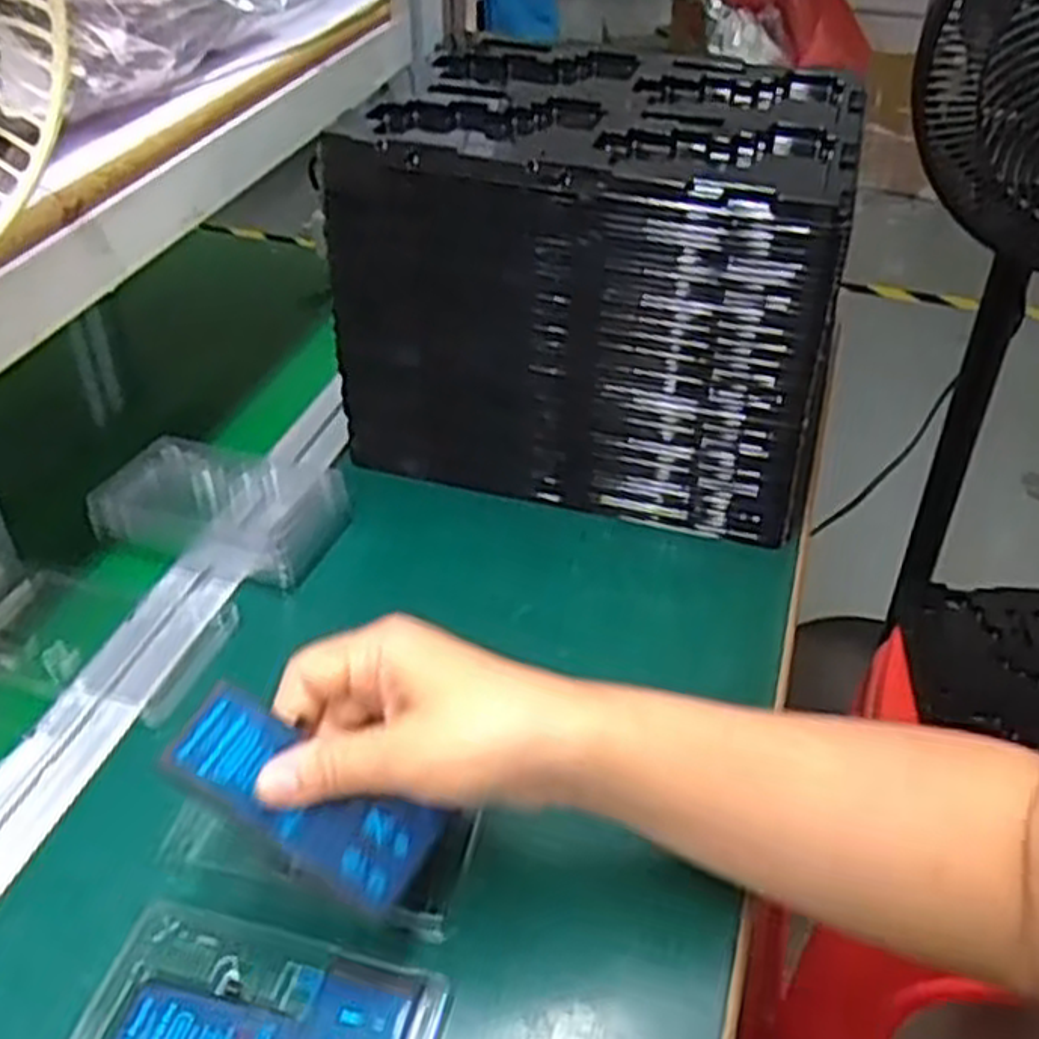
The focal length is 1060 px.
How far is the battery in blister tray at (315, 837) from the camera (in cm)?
40.0
